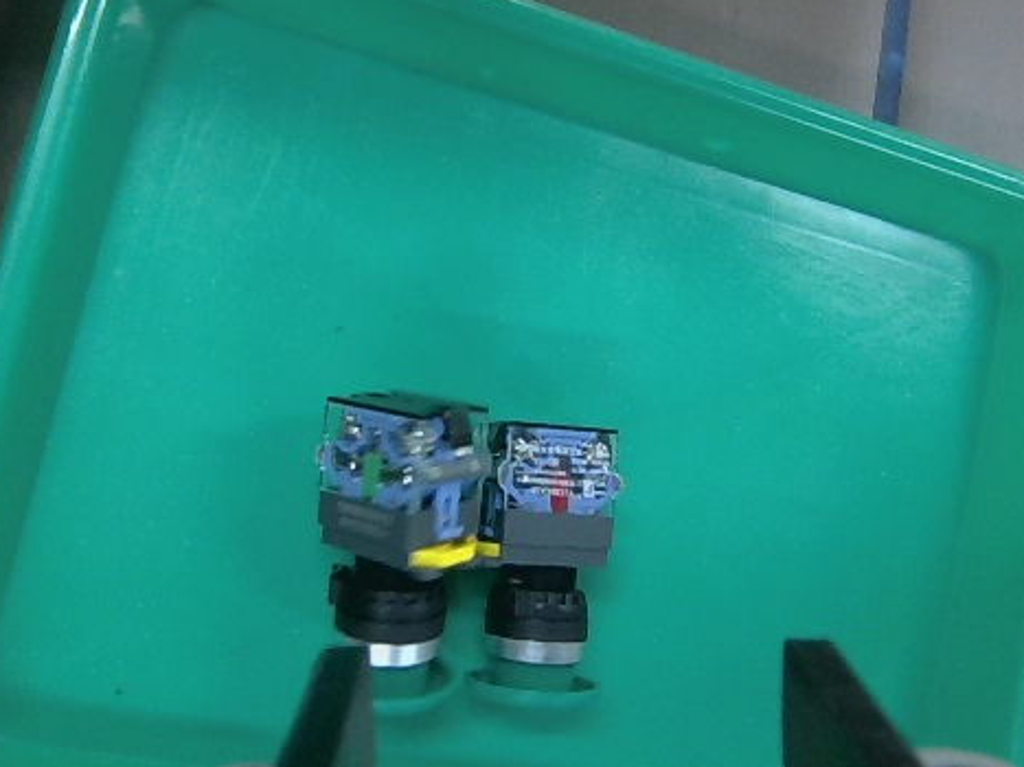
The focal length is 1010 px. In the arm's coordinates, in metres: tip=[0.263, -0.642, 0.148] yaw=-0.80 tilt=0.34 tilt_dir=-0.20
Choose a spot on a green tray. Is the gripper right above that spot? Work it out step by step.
Green tray: pixel (211, 239)
Spot straight below the gripper: (428, 588)
Offset right in the image ≈ -0.057 m
Offset up in the image ≈ 0.096 m
Image right, in the arm's axes = (cos(yaw), sin(yaw)) = (cos(-0.80), sin(-0.80)) = (0.697, -0.717)
Image up, in the arm's axes = (-sin(yaw), cos(yaw)) = (0.717, 0.697)
Move = offset right × image right + offset up × image up = -0.057 × (0.697, -0.717) + 0.096 × (0.717, 0.697) = (0.029, 0.108) m
New position = tip + move = (0.263, -0.642) + (0.029, 0.108) = (0.292, -0.534) m
Distance to move = √(0.029² + 0.108²) = 0.112 m
Lined up (within 0.02 m)? 0.112 ≥ 0.02, so no
